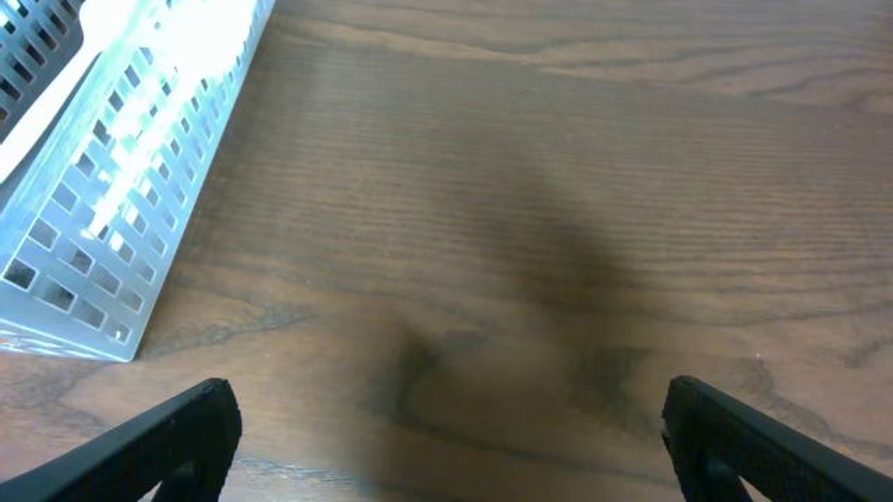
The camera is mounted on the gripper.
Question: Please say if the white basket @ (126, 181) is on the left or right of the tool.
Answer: left

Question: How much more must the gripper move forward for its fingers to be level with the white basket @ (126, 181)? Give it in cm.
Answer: about 9.1 centimetres

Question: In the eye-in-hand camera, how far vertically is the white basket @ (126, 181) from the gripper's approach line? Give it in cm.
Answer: up: 2.4 centimetres

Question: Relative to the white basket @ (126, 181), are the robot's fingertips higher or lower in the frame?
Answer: lower

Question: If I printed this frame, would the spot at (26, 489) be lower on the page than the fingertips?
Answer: yes

